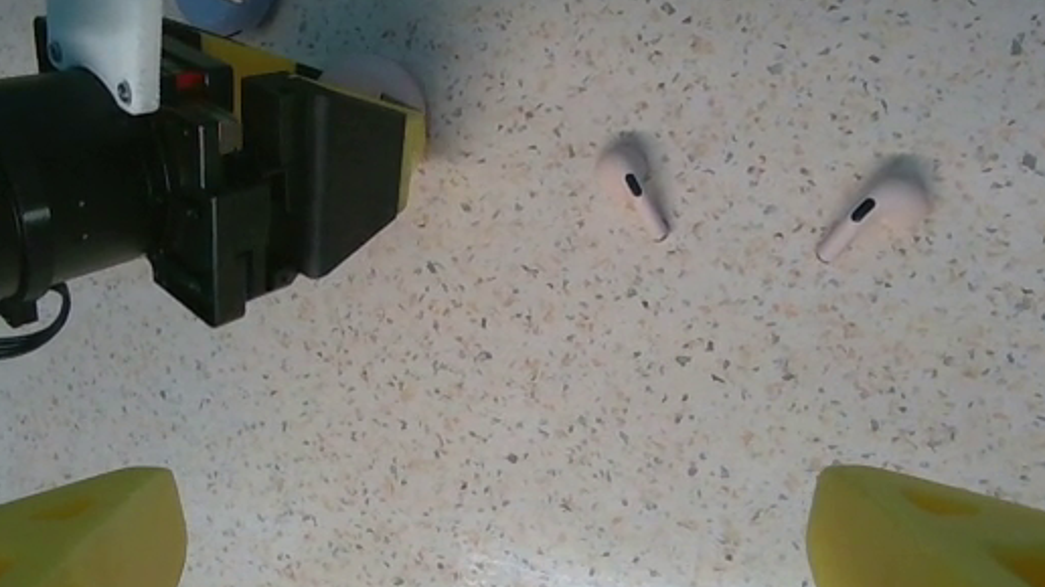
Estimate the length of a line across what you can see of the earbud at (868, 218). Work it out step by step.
True span ~ 3.4 cm
Edges: (816, 253), (922, 182)
Apparent span = sqrt((922 - 816)**2 + (253 - 182)**2) = 128 px
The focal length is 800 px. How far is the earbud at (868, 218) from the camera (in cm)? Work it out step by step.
Distance from the camera = focal length * true span / apparent span = 800 * 3.4 / 128 = 21.2 cm
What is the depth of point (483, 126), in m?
0.289
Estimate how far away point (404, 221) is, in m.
0.303
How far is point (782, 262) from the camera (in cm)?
23.9
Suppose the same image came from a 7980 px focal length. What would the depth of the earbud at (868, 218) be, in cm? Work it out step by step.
Distance from the camera = focal length * true span / apparent span = 7980 * 3.4 / 128 = 212.0 cm
